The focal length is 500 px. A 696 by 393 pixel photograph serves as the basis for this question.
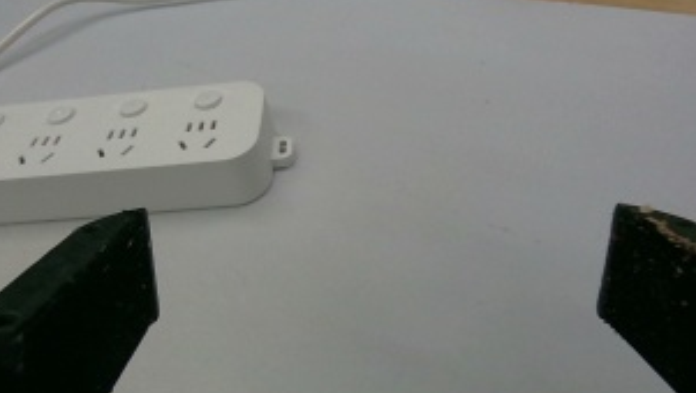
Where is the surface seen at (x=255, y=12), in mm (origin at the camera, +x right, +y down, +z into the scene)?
(-78, -154, 414)

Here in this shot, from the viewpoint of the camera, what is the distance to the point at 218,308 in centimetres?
21.2

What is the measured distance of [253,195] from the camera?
25.1 cm

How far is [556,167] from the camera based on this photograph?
0.258 meters

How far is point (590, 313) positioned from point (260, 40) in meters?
0.290

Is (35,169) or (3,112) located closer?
(35,169)

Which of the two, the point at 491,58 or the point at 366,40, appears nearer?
the point at 491,58

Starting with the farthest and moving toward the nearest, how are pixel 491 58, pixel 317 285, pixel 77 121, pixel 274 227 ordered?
1. pixel 491 58
2. pixel 77 121
3. pixel 274 227
4. pixel 317 285

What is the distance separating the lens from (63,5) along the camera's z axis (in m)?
0.422

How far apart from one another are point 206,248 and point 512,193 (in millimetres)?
149

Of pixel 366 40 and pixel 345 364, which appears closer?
pixel 345 364

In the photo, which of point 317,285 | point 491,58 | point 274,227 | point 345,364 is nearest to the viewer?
point 345,364

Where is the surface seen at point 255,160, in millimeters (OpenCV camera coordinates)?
(-45, -18, 245)

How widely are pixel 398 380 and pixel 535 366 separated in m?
0.050

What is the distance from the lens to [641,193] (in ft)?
0.795

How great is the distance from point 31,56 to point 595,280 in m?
0.423

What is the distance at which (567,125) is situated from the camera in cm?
28.0

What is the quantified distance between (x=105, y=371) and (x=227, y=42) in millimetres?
339

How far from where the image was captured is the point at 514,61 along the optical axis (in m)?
0.331

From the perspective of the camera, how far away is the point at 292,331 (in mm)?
202

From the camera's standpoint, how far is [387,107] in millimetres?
305

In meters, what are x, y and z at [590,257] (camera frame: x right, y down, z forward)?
(0.104, 0.026, 0.220)
